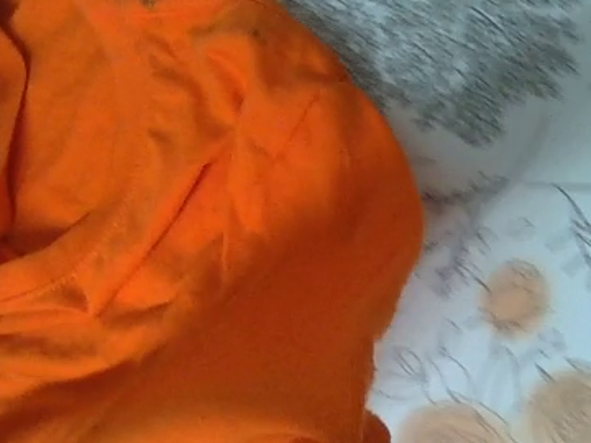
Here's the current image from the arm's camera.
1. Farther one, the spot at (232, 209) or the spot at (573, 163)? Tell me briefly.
The spot at (232, 209) is the more distant one.
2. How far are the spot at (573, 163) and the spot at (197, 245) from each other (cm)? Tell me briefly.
I'd say 13.5 cm.
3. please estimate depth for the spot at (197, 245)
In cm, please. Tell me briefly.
That's 24.3 cm.
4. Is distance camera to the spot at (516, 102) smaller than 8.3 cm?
no
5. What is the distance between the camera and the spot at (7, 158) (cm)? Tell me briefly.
29.3 cm, roughly.
